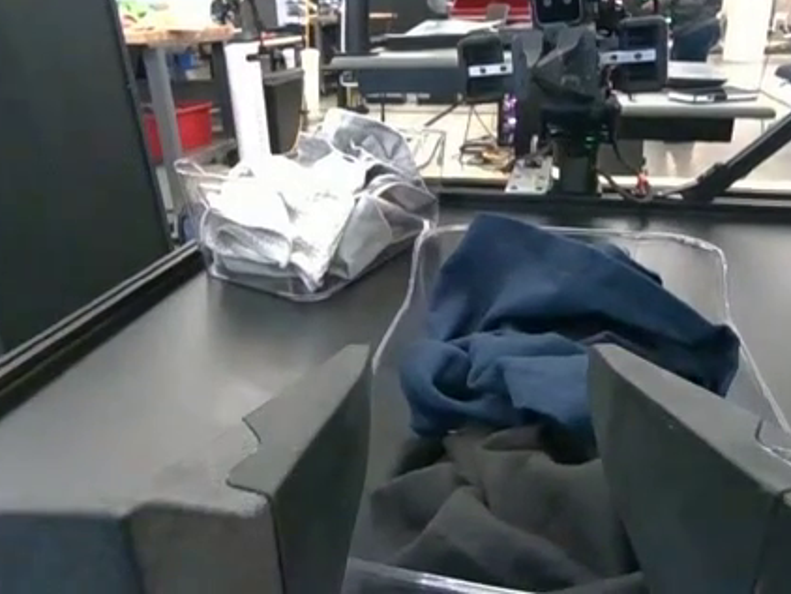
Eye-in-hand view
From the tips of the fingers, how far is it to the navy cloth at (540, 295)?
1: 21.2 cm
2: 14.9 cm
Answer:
1: 21.2 cm
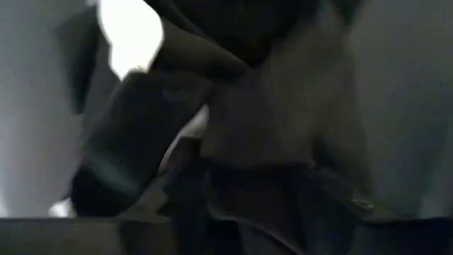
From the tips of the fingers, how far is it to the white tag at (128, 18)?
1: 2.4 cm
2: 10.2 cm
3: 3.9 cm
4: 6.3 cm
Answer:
2: 10.2 cm
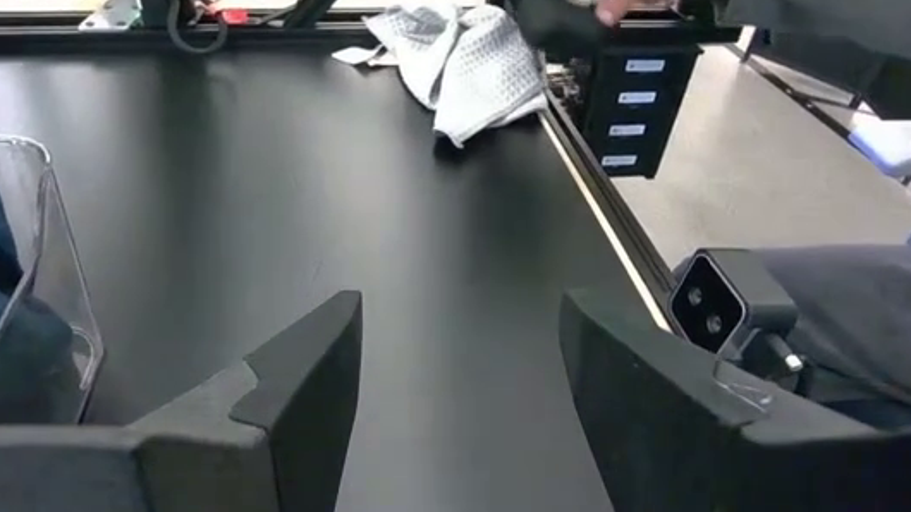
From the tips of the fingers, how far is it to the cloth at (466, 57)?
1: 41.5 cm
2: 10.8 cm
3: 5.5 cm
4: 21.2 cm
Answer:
1: 41.5 cm
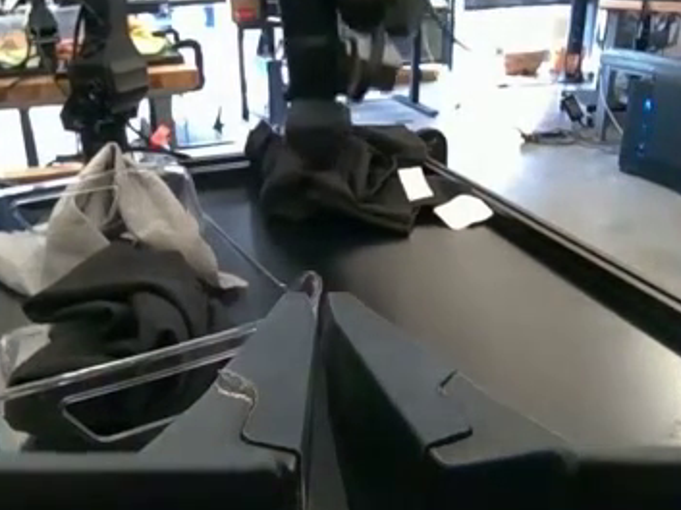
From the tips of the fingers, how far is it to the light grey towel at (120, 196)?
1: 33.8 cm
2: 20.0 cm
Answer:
1: 33.8 cm
